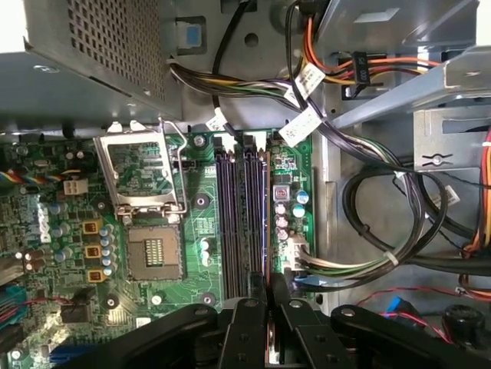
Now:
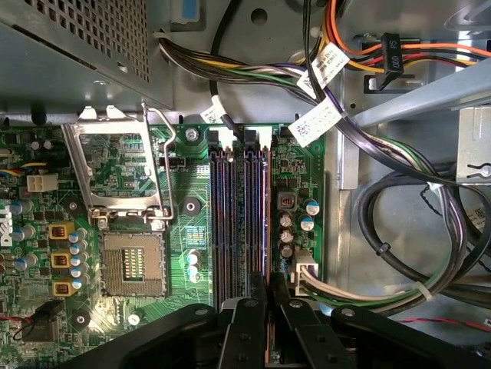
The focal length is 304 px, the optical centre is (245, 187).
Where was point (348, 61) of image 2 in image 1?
[325, 76]
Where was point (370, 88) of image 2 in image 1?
[347, 95]
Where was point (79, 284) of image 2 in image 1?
[109, 271]
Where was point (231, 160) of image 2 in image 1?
[233, 160]
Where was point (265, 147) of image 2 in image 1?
[260, 148]
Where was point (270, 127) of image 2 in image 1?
[264, 132]
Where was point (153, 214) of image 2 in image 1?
[170, 209]
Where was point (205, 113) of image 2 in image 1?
[209, 122]
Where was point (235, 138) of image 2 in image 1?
[235, 142]
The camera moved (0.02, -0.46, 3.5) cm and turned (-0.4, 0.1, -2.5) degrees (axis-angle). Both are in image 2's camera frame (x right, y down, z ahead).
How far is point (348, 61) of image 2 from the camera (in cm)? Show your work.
Same point in image 1: (325, 76)
Lens distortion: small
Corrected for the turn = (325, 76) rotated by (0.4, -0.1, 2.5) degrees = (329, 77)
Shift in x = 329 - 348 = -19 px
Pixels from centre = 329 - 245 = 84 px
Depth = (focal length · move right - pixels from centre · move ahead) / shift = (304 · 0.02 - 84 · 3.5) / (-19) = (6.08 - 294) / (-19) = -287.92 / (-19) = 15.2 cm
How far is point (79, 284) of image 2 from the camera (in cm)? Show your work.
Same point in image 1: (109, 271)
Lens distortion: small
Corrected for the turn = (109, 271) rotated by (0.4, -0.1, 2.5) degrees = (105, 263)
Shift in x = 105 - 79 = 26 px
Pixels from centre = 105 - 245 = -140 px
Depth = (focal length · move right - pixels from centre · move ahead) / shift = (304 · 0.02 - (-140) · 3.5) / 26 = (6.08 - (-490)) / 26 = 496.08 / 26 = 19.1 cm
